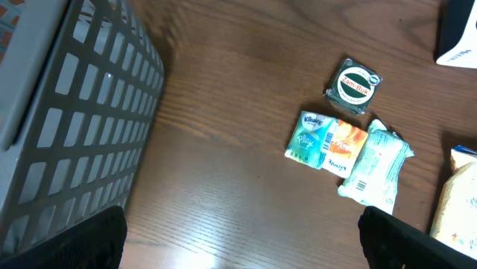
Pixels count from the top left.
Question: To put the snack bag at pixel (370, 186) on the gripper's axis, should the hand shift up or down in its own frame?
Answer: To aim directly at the snack bag at pixel (370, 186), the end effector must shift, in its own frame, down.

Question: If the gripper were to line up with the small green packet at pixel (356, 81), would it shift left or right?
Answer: It's right for the small green packet at pixel (356, 81).

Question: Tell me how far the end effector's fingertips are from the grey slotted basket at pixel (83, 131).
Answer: Something like 6.5 inches.

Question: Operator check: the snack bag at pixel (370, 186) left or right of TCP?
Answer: I'd say right.

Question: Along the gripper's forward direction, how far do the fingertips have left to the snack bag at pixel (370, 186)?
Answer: Around 8.2 inches to go.

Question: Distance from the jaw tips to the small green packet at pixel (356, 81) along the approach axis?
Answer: Approximately 11.2 inches.

